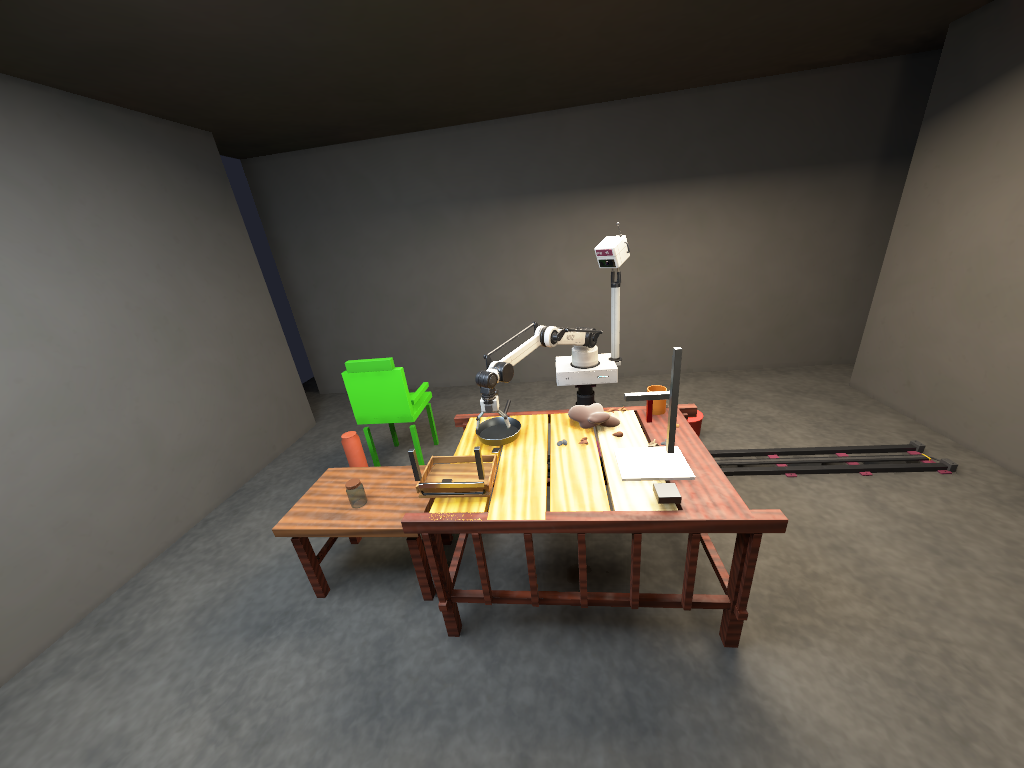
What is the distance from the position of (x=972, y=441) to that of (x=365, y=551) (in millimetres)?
4078

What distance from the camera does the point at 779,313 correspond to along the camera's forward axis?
12.448 ft

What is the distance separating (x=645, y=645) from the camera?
1552 millimetres

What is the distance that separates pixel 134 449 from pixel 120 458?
0.08m

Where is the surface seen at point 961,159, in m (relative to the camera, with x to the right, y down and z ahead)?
(3.015, -1.506, 2.417)

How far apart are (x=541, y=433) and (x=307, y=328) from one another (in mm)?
3794

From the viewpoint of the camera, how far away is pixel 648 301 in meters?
3.88

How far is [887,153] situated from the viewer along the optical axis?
318.0cm

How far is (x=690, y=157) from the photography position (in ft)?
10.95

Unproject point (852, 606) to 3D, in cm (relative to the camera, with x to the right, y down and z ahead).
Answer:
(152.1, 99.4, 161.0)

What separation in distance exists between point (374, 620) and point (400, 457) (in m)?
1.48

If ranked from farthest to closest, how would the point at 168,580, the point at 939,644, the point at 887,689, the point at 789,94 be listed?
the point at 789,94 → the point at 168,580 → the point at 939,644 → the point at 887,689

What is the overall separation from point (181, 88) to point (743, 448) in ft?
14.40

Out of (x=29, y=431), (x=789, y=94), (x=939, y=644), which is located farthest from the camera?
(x=789, y=94)

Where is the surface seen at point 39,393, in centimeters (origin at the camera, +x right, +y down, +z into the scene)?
(-243.1, 4.9, 185.4)

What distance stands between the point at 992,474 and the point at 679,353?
2.79 meters

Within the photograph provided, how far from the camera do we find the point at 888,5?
6.927 feet

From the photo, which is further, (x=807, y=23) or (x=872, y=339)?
(x=872, y=339)

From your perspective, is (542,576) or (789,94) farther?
(789,94)

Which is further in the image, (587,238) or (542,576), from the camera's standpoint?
(587,238)

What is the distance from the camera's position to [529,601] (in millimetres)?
1537

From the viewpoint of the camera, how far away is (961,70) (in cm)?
238.8

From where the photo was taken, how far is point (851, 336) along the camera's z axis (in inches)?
150.07
